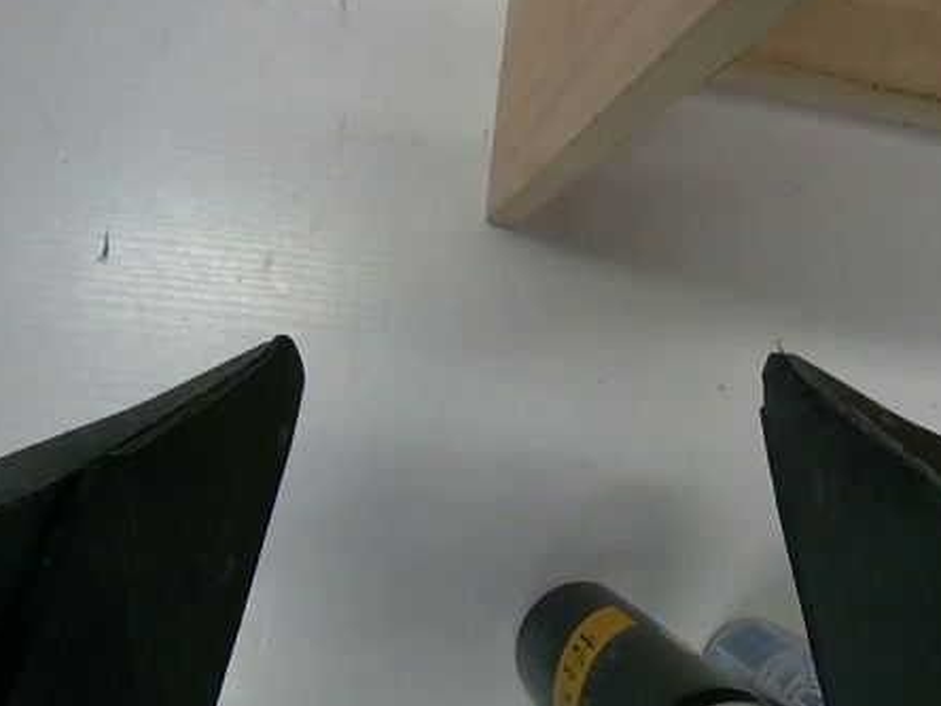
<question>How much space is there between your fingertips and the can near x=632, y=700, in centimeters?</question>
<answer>15.2 centimeters</answer>
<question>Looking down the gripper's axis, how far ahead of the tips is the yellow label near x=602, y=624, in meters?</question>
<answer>0.013 meters</answer>
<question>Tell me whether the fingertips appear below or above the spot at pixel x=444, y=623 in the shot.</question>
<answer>Above</answer>
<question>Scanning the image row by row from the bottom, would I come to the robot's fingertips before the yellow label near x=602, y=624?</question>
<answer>No</answer>
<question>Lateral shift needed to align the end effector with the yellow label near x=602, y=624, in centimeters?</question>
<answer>Right 2.1 centimeters</answer>
